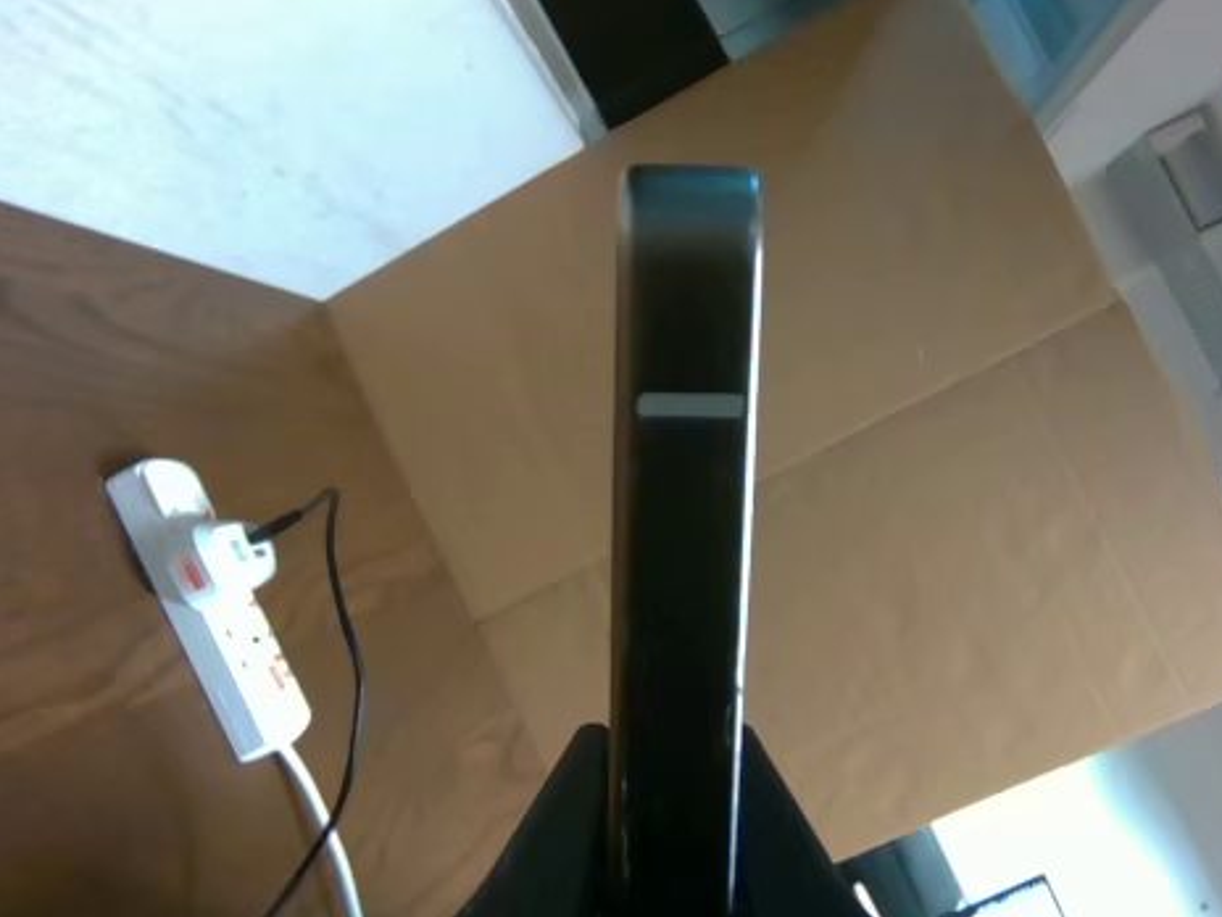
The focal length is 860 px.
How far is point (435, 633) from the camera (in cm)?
90.5
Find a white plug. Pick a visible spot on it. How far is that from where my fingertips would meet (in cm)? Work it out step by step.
Where the fingertips would meet: at (662, 771), depth ≈ 9.5 cm
White plug: at (209, 567), depth ≈ 53.5 cm
Forward = object depth - fingertip depth = 53.5 - 9.5 = 44.0 cm
Right of the fingertips ≈ -28.9 cm
Down from the fingertips ≈ 2.9 cm
Distance = √(forward² + right² + down²) = √(44.0² + (-28.9)² + 2.9²) = 52.7 cm
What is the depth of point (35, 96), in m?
0.52
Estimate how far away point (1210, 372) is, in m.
3.44
